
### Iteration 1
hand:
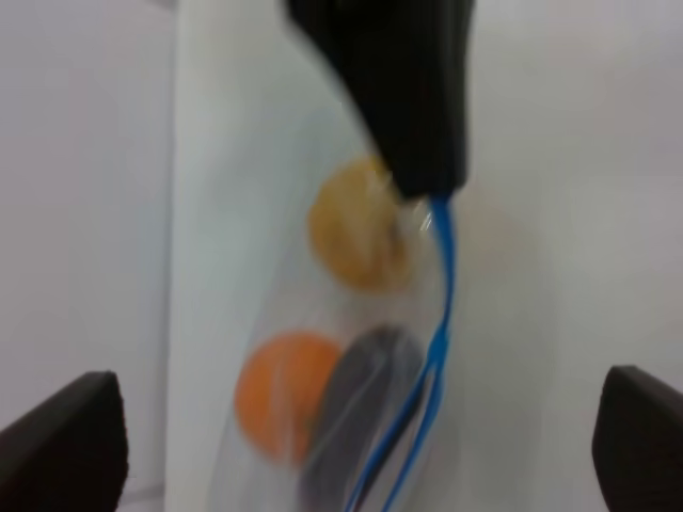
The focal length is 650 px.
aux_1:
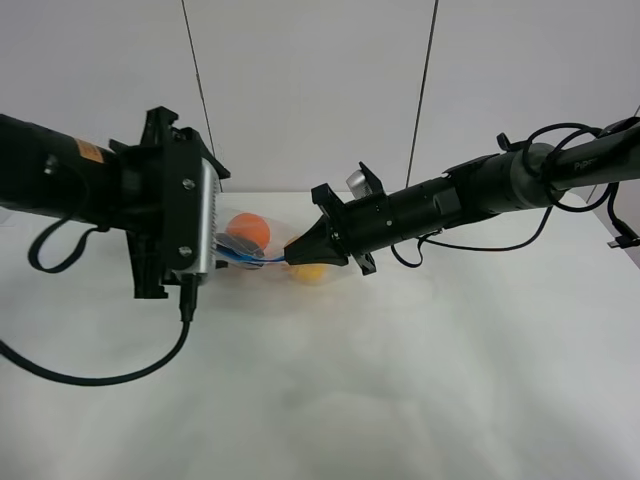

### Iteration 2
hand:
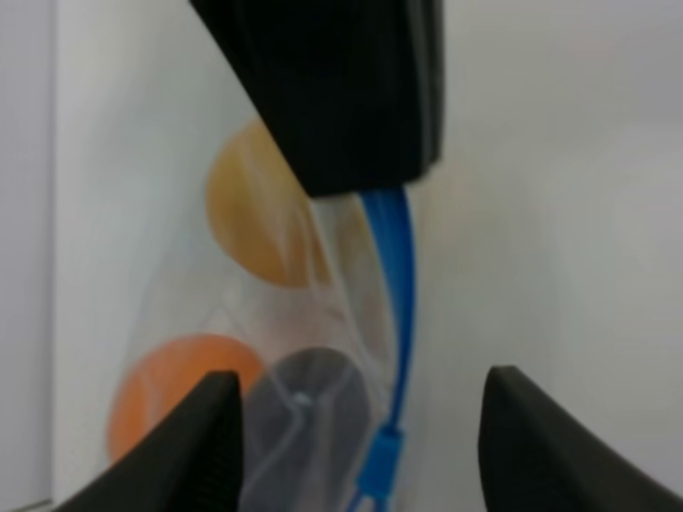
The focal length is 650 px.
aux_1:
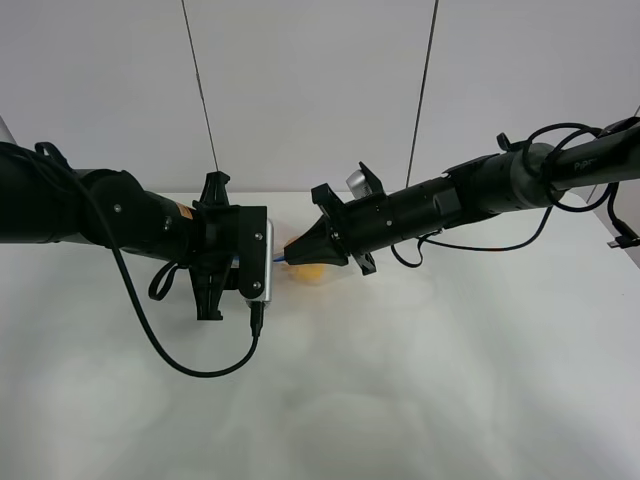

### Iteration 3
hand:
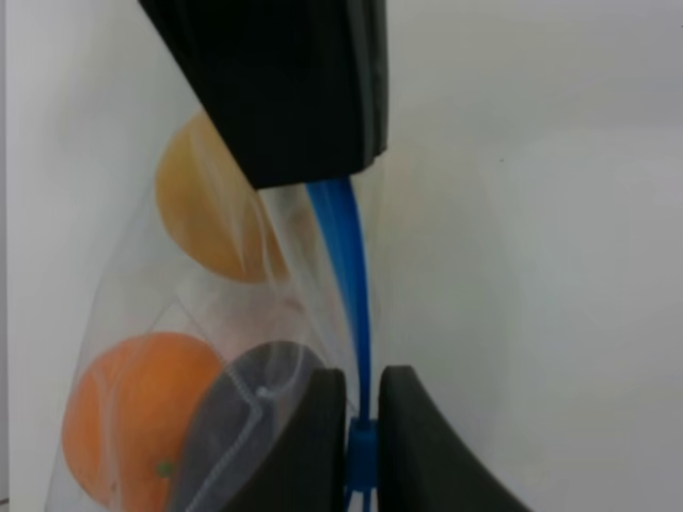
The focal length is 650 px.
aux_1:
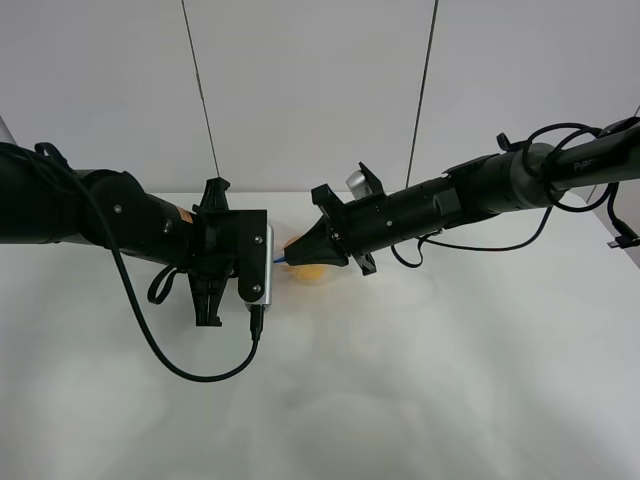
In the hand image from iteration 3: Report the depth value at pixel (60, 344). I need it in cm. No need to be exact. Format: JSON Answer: {"result_cm": 42}
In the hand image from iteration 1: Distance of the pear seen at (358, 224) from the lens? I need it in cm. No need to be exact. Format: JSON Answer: {"result_cm": 41}
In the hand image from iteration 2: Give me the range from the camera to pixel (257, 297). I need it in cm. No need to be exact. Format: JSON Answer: {"result_cm": 33}
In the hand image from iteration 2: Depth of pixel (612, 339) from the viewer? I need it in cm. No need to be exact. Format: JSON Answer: {"result_cm": 22}
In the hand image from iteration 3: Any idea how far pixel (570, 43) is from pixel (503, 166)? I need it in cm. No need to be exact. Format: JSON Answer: {"result_cm": 5}
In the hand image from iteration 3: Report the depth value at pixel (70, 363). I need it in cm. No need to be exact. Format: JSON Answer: {"result_cm": 41}
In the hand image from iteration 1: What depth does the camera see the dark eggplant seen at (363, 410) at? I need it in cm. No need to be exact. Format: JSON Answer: {"result_cm": 38}
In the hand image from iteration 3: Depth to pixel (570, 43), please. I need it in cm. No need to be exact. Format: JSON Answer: {"result_cm": 22}
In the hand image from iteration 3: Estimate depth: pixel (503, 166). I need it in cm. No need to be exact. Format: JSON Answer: {"result_cm": 24}
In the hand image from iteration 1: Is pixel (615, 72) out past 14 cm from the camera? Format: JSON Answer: {"result": true}
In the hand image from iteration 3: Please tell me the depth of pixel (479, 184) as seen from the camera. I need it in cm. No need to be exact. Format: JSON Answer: {"result_cm": 25}
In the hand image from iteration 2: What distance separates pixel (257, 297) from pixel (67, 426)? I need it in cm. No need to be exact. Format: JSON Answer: {"result_cm": 22}
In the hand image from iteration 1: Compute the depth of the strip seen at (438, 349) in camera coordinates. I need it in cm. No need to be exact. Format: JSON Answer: {"result_cm": 38}
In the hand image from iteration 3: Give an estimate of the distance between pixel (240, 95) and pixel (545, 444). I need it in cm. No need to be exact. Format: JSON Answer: {"result_cm": 19}
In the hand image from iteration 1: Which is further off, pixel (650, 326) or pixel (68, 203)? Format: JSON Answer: {"result": "pixel (68, 203)"}
